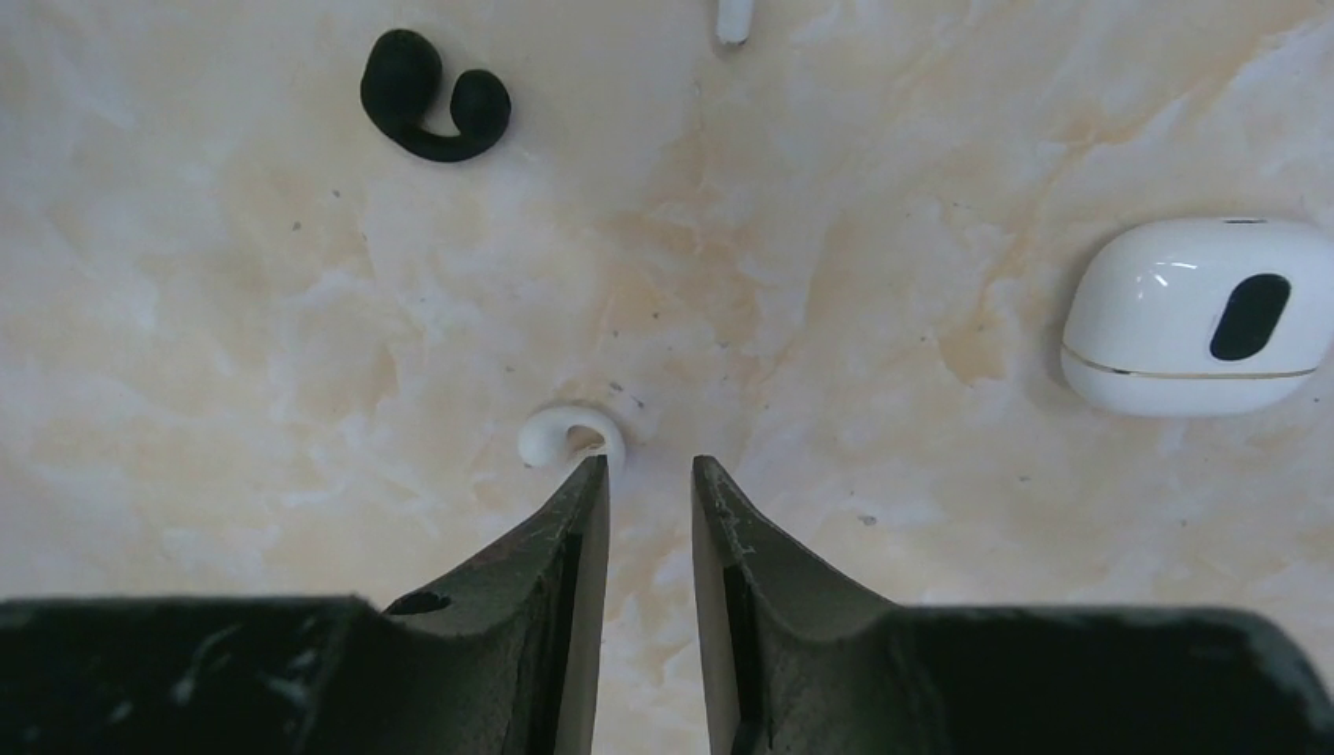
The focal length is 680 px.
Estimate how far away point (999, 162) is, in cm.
14.4
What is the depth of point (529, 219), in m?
0.150
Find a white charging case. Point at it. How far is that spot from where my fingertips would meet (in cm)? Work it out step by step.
Where the fingertips would meet: pixel (649, 476), depth ≈ 14.9 cm
White charging case: pixel (1202, 313), depth ≈ 13.7 cm
Ahead = object depth − fingertip depth = 13.7 − 14.9 = -1.2 cm
Right of the fingertips ≈ 11.3 cm
Down from the fingertips ≈ -3.4 cm
Straight-line distance = √(ahead² + right² + down²) = √((-1.2)² + 11.3² + (-3.4)²) = 11.9 cm
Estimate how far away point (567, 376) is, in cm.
17.0
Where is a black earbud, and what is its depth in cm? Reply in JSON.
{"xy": [405, 69], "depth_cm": 12.6}
